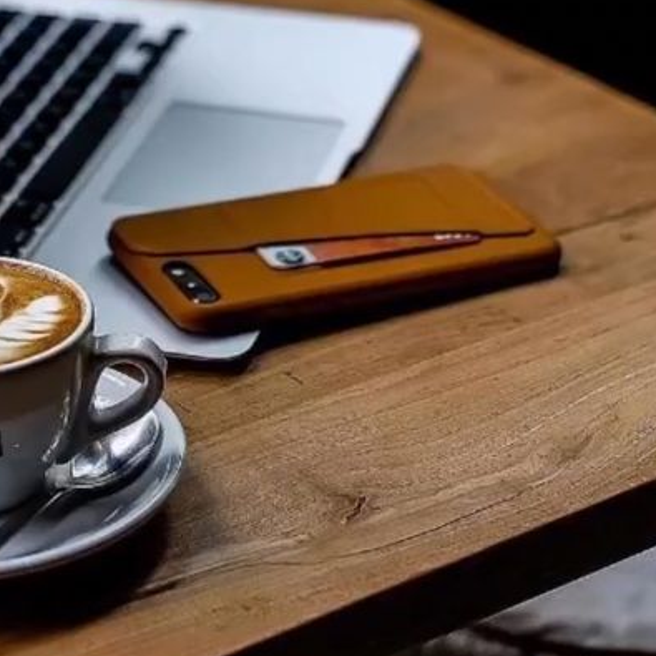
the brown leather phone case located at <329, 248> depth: 46.4 in.
